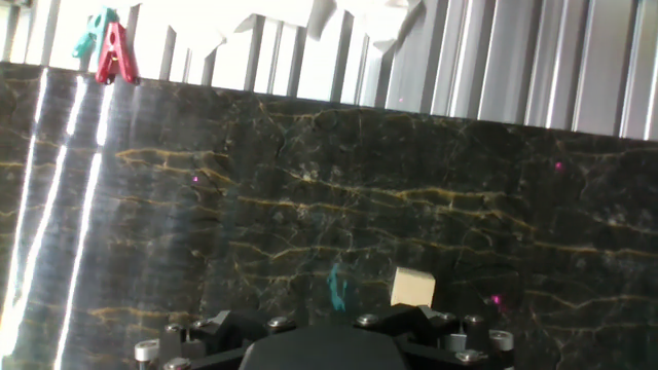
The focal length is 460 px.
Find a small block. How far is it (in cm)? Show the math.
Position in the image: (414, 283)
Opposite edges: (393, 285), (433, 292)
Apparent span = √((433 − 393)² + (292 − 285)²) = 41 px
Real span ≈ 3.2 cm
Distance from the camera = focal length × real span / apparent span = 460 × 3.2 / 41 = 35.9 cm
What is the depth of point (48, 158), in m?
0.425
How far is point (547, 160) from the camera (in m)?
0.386
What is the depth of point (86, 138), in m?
0.422
